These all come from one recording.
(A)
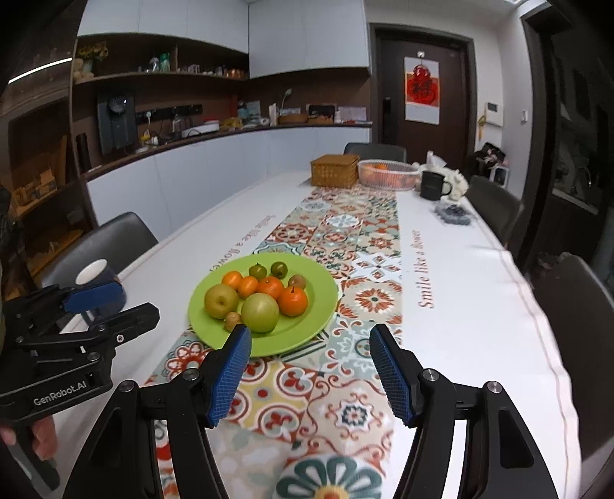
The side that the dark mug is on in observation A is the right.
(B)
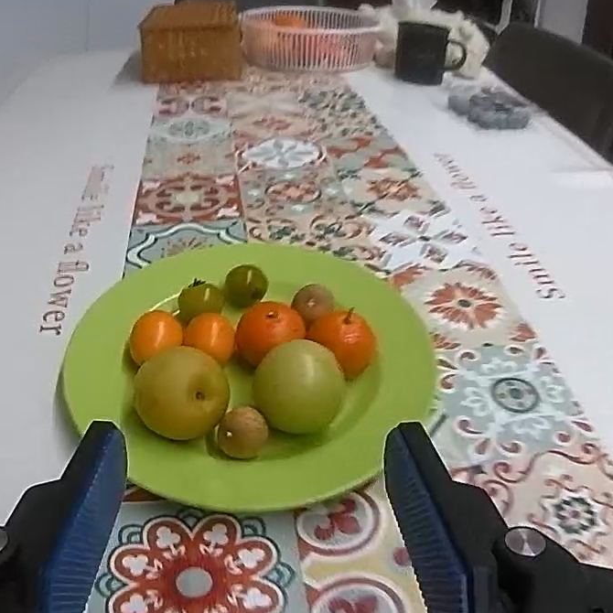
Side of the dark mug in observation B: right.
